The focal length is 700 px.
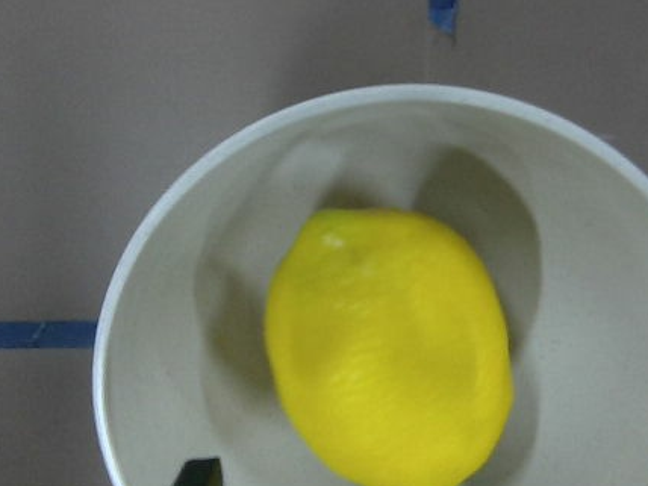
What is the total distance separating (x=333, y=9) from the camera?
0.697 ft

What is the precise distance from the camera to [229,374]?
22.1cm

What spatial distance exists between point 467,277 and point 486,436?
0.150 ft

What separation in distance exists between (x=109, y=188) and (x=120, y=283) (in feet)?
0.261

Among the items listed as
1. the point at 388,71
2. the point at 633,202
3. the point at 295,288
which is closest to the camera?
the point at 633,202

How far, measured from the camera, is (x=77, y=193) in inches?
9.32

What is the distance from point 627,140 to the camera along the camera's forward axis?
21.3 cm

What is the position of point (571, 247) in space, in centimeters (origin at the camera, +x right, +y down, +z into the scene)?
(7.2, 0.1, 20.1)

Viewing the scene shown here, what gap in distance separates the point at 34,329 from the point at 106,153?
0.067 meters

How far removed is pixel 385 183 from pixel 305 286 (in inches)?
1.88

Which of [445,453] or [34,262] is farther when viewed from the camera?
[34,262]

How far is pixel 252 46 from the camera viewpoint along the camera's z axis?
0.715 feet

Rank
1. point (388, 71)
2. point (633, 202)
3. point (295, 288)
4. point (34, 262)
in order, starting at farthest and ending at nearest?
point (34, 262)
point (388, 71)
point (295, 288)
point (633, 202)

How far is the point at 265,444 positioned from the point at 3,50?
0.149m

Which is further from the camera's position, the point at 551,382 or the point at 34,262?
the point at 34,262

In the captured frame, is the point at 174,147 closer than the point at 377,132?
No

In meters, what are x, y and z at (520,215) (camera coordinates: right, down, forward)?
(0.060, -0.008, 0.211)

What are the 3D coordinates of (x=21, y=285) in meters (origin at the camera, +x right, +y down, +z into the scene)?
(-0.102, 0.014, 0.247)

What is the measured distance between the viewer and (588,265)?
0.649 ft

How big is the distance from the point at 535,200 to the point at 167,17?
0.411 feet

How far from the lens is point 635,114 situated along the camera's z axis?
21.0 cm

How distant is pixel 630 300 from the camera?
187mm

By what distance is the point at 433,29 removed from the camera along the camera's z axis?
210mm
